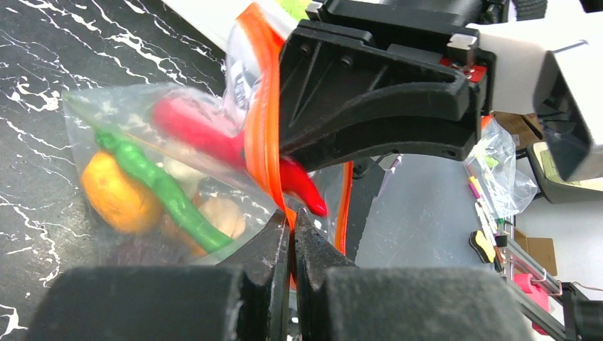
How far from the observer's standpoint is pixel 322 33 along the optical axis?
0.518 feet

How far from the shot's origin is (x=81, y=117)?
1.124 ft

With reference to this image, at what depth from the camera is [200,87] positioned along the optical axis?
1.426 ft

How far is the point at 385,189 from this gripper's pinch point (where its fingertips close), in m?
0.46

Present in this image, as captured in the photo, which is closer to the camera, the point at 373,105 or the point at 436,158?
the point at 373,105

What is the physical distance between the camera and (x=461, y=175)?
73.9cm

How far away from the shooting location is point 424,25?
0.430ft

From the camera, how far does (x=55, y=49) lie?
349 millimetres

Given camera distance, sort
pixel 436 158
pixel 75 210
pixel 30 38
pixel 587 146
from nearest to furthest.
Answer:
pixel 587 146, pixel 75 210, pixel 30 38, pixel 436 158

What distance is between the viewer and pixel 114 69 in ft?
1.24

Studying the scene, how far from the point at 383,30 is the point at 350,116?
0.04 m

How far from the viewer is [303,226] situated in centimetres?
11.1

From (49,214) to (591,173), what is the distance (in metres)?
0.40

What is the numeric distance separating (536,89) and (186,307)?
0.15 meters

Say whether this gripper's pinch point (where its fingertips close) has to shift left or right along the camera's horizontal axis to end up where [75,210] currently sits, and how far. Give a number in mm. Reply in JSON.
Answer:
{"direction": "left", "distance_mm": 226}

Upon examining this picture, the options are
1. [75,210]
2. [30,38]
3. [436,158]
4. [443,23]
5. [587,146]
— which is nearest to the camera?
[587,146]

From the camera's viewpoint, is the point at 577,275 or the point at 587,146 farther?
the point at 577,275

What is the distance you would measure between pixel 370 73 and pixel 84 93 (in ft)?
1.14

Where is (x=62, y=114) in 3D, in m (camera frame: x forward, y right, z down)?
(0.334, -0.257, -0.065)

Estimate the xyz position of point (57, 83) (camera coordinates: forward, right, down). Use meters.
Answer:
(0.340, -0.267, -0.101)

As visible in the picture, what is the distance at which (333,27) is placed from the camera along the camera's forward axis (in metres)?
0.16

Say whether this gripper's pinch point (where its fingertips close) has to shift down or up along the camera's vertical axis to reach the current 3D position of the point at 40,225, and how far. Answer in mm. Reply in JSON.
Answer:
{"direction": "down", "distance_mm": 32}

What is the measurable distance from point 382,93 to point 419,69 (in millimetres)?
17

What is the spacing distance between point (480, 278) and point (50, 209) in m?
0.38

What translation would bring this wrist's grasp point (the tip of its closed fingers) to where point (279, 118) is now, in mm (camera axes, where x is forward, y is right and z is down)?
(21, -7, -49)

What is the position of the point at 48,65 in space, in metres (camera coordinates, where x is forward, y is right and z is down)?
(0.340, -0.277, -0.121)

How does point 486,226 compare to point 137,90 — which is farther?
point 486,226
